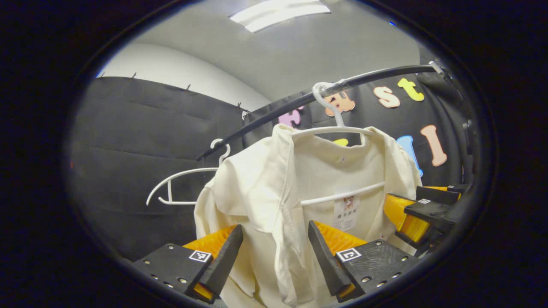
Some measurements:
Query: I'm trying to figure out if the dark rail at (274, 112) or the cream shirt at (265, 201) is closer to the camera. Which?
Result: cream shirt
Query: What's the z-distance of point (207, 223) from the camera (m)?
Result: 0.124
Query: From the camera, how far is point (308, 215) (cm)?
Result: 15.4
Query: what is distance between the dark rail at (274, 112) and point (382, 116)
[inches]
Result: 34.5
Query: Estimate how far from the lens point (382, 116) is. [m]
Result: 0.677
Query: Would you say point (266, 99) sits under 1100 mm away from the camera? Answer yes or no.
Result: No
